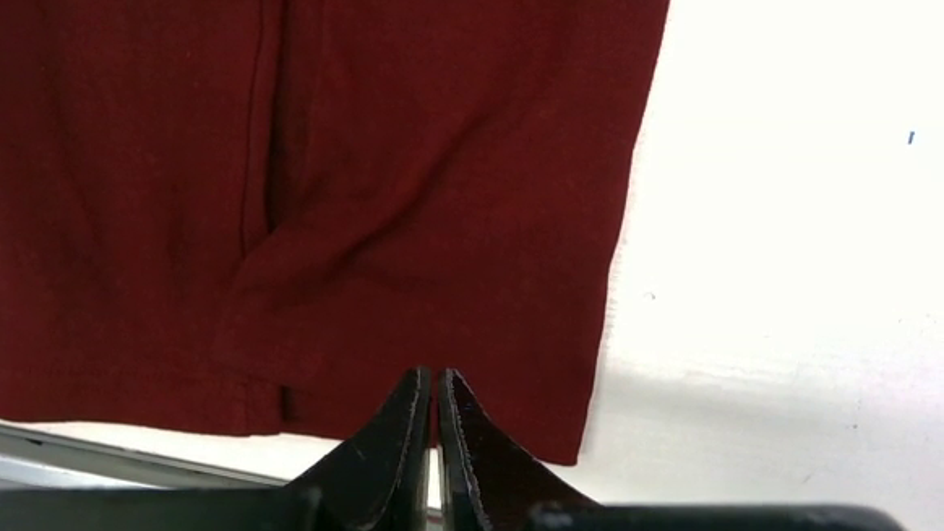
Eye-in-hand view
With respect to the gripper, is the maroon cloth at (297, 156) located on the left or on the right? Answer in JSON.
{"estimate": "left"}
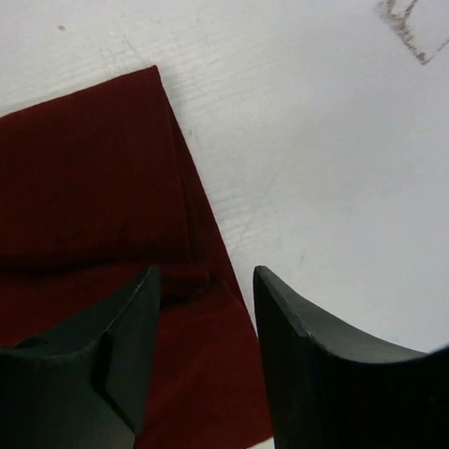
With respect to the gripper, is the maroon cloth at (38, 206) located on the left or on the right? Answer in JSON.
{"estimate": "left"}
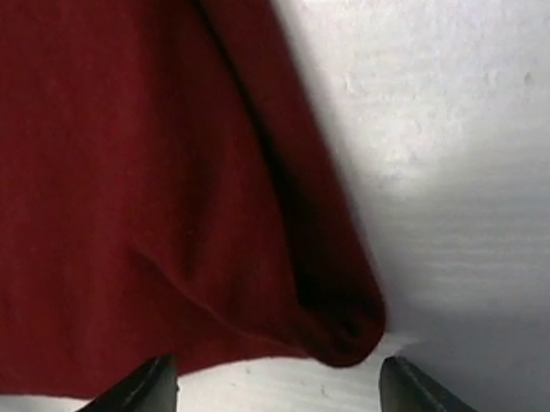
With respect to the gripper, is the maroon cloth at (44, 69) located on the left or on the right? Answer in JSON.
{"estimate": "left"}
